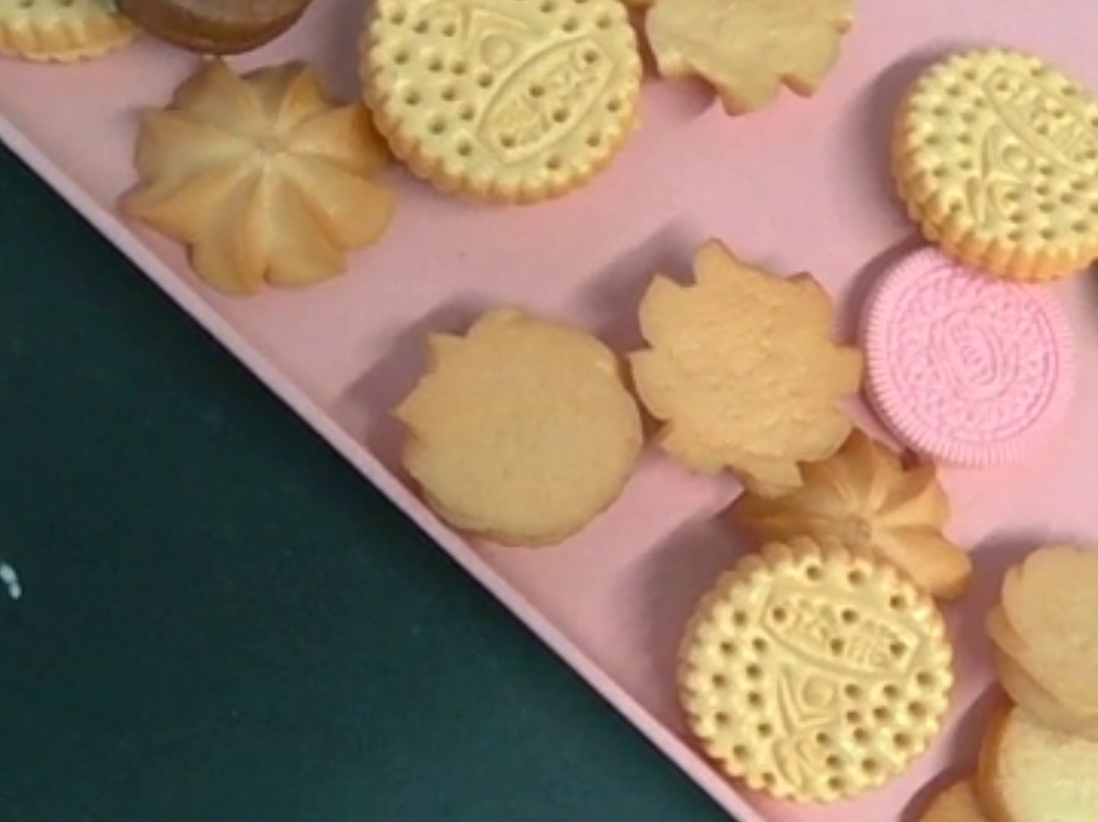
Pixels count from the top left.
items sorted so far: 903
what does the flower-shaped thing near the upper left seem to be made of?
it looks like baked dough, like a butter cookie.

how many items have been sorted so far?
903 items

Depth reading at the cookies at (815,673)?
I'd estimate 9.0 in.

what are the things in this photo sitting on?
they're on a flat pink tray or board, with a dark green surface beside it.

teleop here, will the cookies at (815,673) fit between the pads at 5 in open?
yes

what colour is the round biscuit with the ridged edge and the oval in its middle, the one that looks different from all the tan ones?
pink

